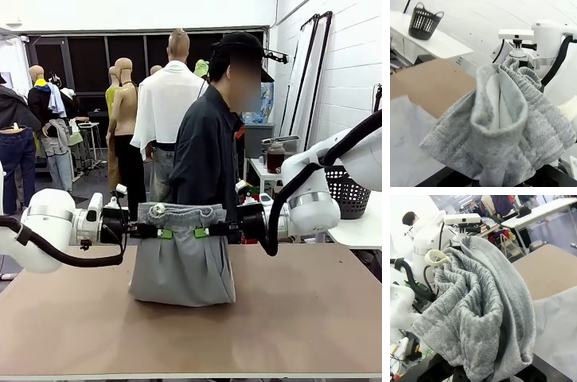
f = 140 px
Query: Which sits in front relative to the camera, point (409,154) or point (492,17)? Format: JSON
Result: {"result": "point (409,154)"}
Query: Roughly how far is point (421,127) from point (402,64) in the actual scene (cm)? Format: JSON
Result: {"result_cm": 180.9}
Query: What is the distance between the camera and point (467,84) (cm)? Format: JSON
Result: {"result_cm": 69.5}
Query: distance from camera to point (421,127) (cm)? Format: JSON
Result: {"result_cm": 36.5}
